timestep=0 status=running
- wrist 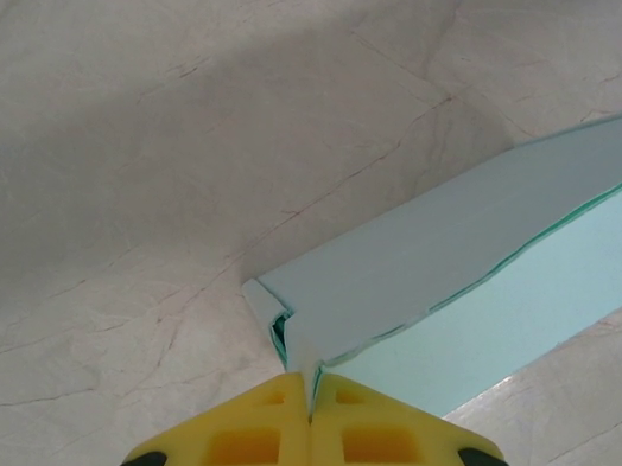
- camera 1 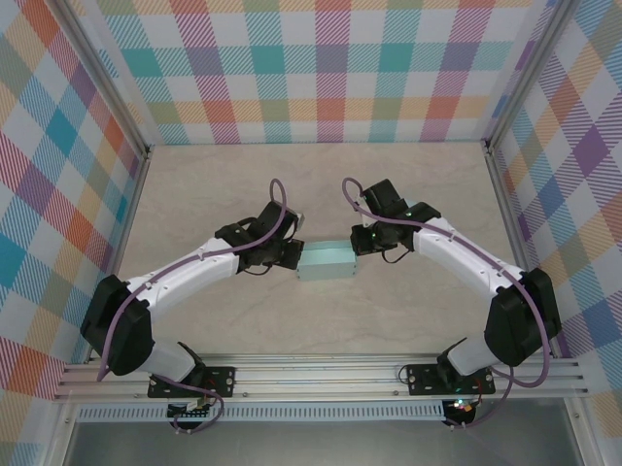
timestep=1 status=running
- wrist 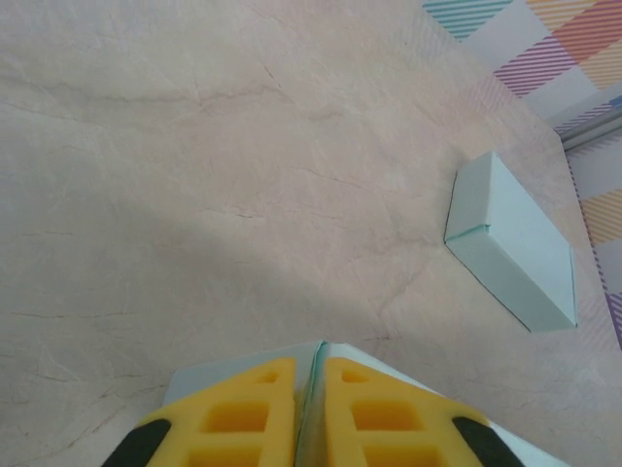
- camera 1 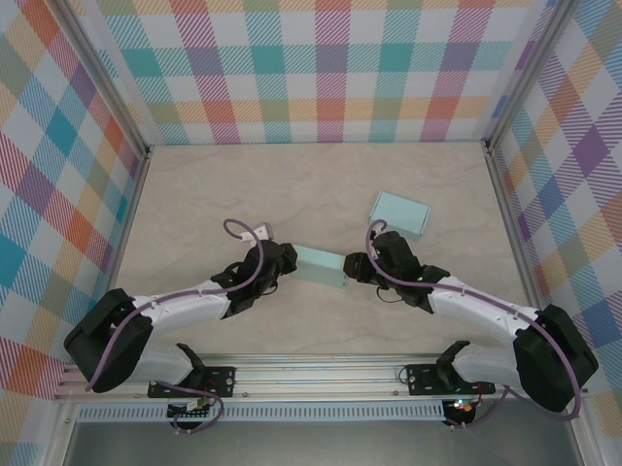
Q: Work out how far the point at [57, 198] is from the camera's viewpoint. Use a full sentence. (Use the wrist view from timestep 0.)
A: Seen from the camera, the point at [57, 198] lies at a depth of 7.7 inches.
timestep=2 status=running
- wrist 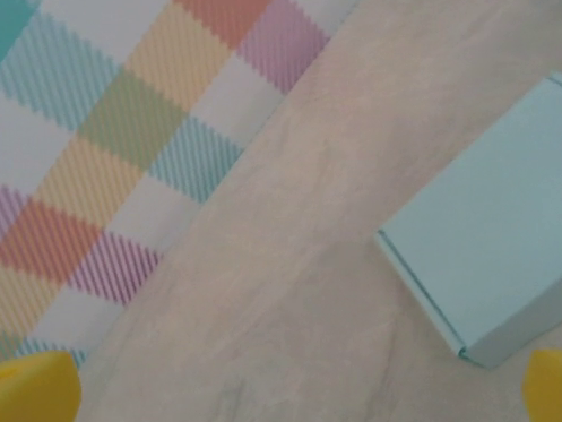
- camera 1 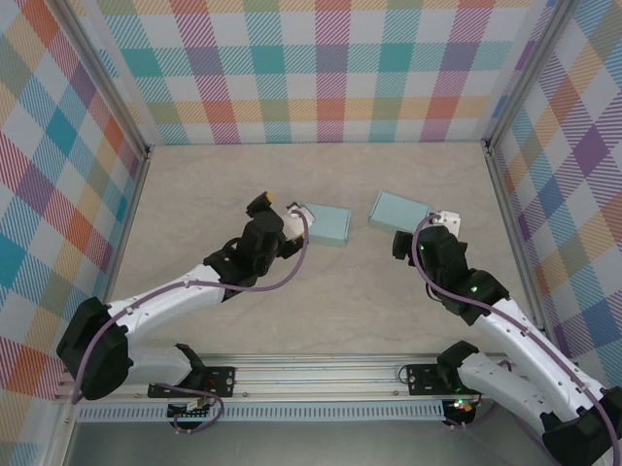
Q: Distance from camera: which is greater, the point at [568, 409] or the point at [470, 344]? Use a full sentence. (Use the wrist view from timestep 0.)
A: Of the pair the point at [568, 409] and the point at [470, 344], the one farther out is the point at [568, 409].
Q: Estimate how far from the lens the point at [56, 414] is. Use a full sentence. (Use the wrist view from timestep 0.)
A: From the lens, the point at [56, 414] is about 7.5 inches away.
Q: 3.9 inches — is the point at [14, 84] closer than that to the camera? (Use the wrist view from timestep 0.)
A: no
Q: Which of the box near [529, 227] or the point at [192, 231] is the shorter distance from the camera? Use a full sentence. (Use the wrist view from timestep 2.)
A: Between the box near [529, 227] and the point at [192, 231], the one that comes first in depth is the box near [529, 227].
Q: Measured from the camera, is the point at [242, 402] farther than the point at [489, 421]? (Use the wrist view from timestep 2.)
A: yes
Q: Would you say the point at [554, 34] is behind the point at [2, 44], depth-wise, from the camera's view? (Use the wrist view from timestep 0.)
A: yes
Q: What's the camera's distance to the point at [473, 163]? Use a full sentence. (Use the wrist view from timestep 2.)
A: The image puts the point at [473, 163] at a depth of 10.8 inches.
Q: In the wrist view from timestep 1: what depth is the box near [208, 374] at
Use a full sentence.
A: The box near [208, 374] sits 5.9 inches from the camera.
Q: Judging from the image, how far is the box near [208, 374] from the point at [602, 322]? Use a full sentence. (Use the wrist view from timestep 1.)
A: The 3D distance between the box near [208, 374] and the point at [602, 322] comes to 22.9 inches.
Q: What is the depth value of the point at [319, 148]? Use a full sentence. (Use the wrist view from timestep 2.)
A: The point at [319, 148] sits 17.8 inches from the camera.
